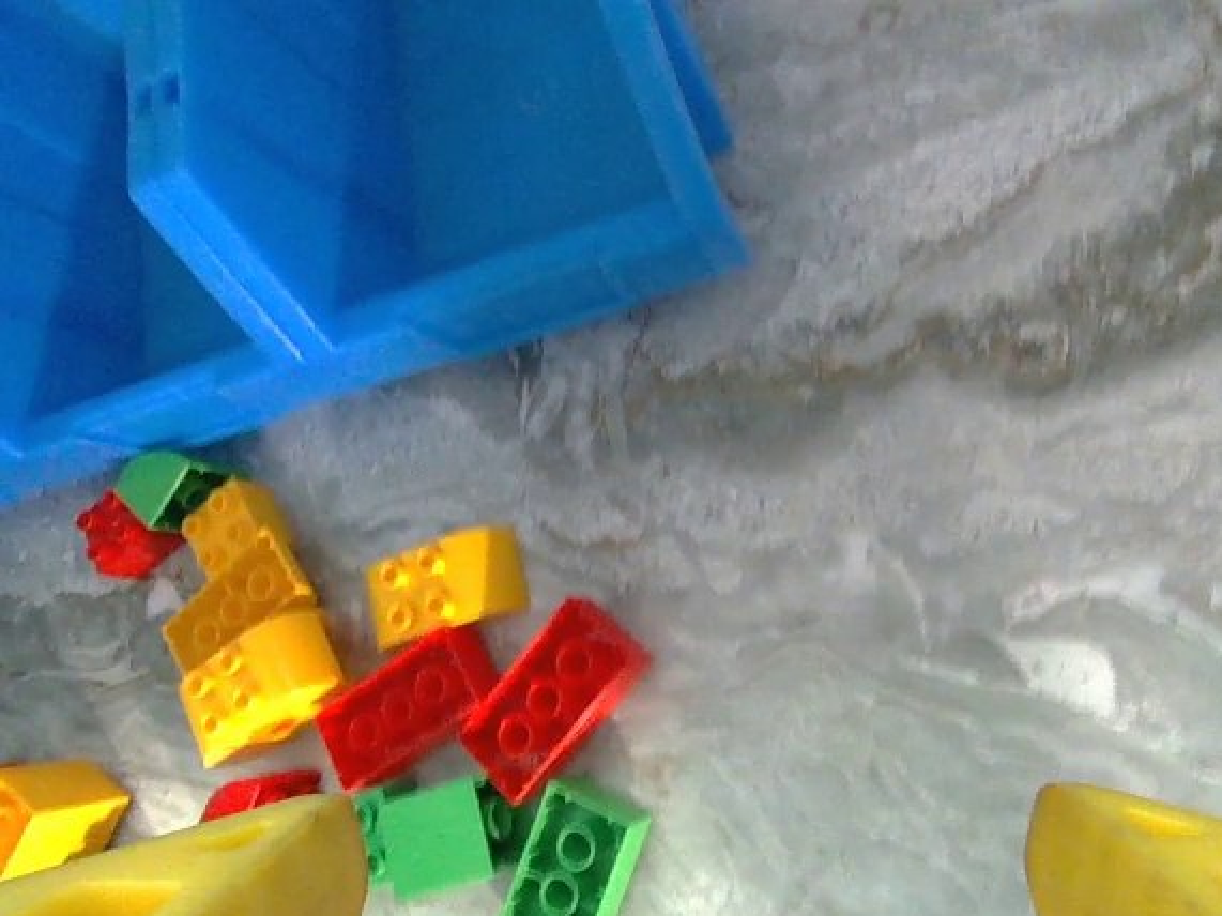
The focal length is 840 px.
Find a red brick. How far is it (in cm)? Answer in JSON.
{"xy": [553, 696], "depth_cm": 28.1}
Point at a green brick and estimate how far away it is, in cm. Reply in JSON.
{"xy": [563, 893], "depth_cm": 27.0}
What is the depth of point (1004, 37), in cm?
28.2
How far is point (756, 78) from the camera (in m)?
0.31
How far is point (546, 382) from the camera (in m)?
0.32
